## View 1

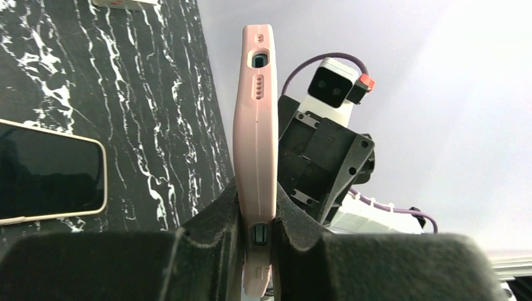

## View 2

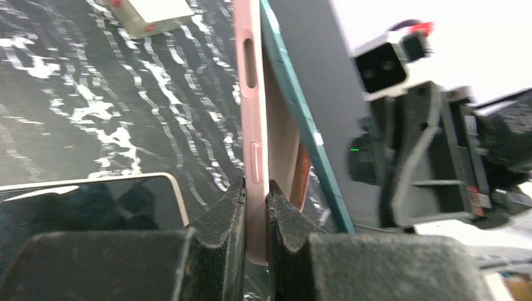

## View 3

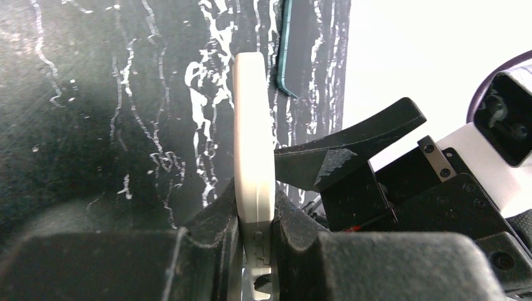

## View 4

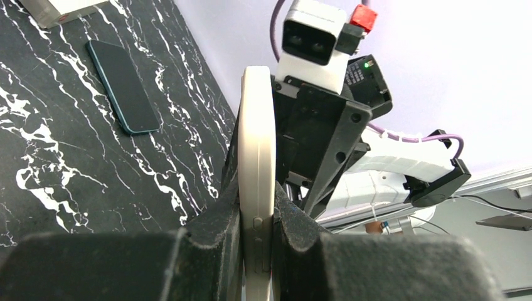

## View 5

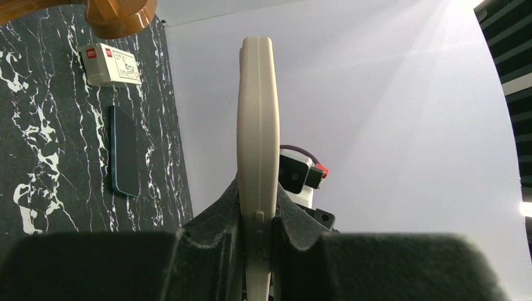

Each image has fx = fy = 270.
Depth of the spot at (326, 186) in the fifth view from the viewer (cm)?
~79.9 centimetres
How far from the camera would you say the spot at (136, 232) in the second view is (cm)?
~3.4 centimetres
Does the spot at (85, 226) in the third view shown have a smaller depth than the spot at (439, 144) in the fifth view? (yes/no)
yes
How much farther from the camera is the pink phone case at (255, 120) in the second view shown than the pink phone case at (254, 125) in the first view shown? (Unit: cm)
2.5 centimetres
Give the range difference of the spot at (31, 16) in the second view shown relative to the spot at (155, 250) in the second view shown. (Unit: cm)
~21.1 centimetres
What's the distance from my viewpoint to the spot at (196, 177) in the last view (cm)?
~81.6 centimetres
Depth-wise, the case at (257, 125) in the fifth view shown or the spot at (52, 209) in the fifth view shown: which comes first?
the case at (257, 125) in the fifth view shown
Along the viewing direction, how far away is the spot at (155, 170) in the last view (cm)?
~56.4 centimetres
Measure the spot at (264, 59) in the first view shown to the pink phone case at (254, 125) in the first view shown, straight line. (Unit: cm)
~3.5 centimetres
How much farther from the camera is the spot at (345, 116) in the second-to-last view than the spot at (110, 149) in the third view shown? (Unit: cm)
5.2 centimetres
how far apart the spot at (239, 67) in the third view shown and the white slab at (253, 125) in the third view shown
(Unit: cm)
~2.8 centimetres
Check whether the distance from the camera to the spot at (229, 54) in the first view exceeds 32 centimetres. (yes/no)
yes
